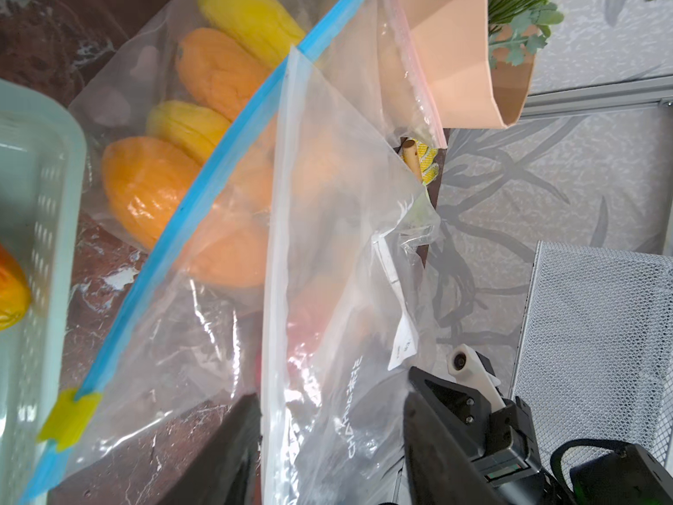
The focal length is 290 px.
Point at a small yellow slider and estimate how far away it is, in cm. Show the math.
Pixel: (69, 413)
Endpoints: (53, 409), (85, 427)
Size in pixels = √((85 − 53)² + (427 − 409)²) = 37 px
Physical size ≈ 1.0 cm
Distance from the camera = focal length × physical size ÷ size in pixels = 290 × 1.0 ÷ 37 = 7.8 cm
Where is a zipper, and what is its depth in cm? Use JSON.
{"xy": [203, 184], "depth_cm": 11.5}
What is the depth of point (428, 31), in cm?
23.3
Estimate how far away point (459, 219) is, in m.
0.68
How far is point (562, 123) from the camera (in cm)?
57.7
